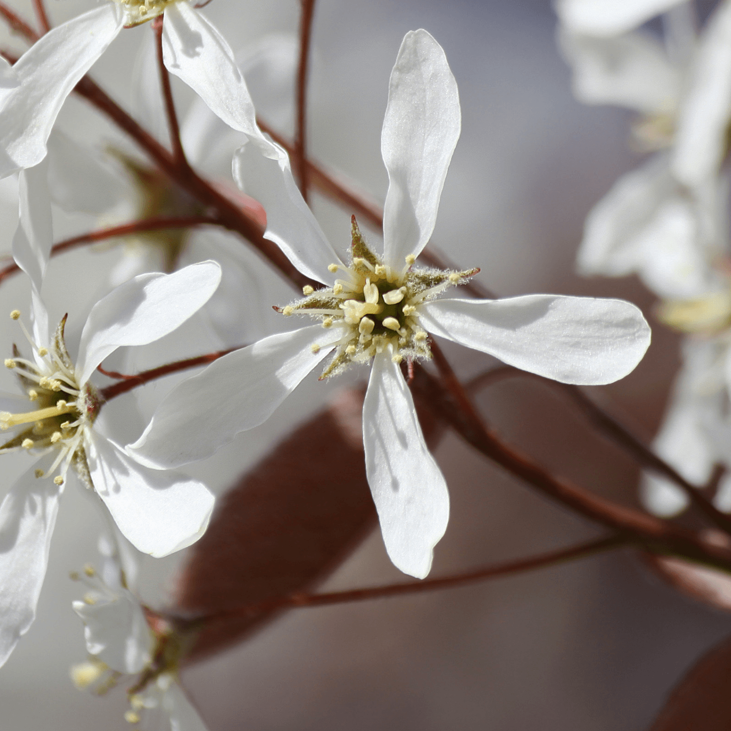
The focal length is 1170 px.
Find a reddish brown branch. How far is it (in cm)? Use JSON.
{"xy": [156, 373], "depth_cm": 7.0}
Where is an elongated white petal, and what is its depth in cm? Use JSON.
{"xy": [416, 144], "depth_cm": 6.7}
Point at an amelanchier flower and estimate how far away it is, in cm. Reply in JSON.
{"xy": [387, 318], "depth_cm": 7.1}
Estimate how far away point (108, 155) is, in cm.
9.2
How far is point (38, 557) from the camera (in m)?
0.071
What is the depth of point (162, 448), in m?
0.064
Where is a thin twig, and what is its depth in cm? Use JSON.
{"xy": [419, 585], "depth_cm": 7.8}
